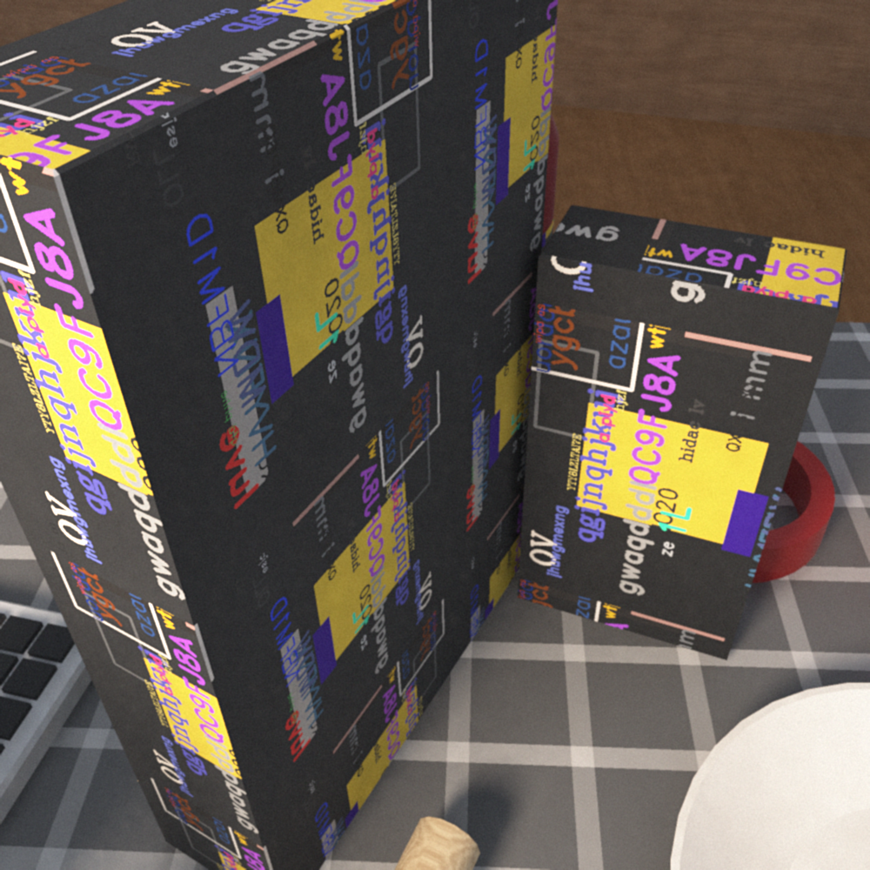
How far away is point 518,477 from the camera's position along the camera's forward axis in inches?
15.61

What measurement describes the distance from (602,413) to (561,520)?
64 mm

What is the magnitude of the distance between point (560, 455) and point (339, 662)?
0.13m

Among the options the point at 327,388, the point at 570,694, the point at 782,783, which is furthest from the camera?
the point at 570,694

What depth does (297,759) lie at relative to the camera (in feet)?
0.94

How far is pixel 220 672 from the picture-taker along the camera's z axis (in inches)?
9.05

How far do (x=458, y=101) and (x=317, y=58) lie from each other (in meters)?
0.07

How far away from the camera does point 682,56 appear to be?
2.72 meters

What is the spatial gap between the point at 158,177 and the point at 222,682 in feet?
0.43

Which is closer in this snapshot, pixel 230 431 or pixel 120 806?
pixel 230 431

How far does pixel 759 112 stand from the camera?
2747 mm

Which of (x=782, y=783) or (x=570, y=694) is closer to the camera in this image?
(x=782, y=783)

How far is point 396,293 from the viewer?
0.25 meters

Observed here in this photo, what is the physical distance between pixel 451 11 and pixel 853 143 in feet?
9.30

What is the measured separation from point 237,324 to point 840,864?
296 mm

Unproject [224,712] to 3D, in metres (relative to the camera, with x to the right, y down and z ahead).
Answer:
(-0.055, 0.073, 0.238)

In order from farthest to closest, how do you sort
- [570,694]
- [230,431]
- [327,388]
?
[570,694] > [327,388] > [230,431]

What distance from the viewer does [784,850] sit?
1.094 ft

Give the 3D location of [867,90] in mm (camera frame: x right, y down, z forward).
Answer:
(1246, -991, 2613)

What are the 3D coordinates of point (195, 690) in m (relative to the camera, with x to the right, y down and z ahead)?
(-0.062, 0.067, 0.236)

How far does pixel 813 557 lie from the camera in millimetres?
448

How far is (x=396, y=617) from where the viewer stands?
0.32m
